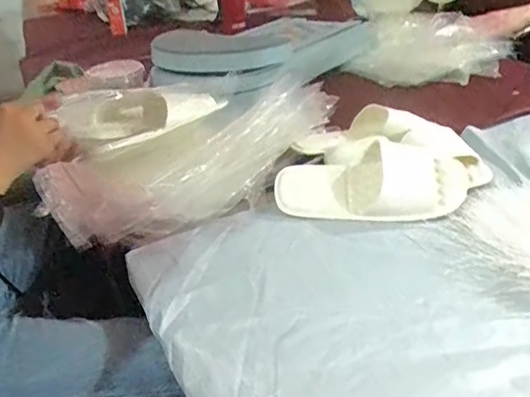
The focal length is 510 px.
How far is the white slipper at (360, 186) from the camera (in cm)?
69.0
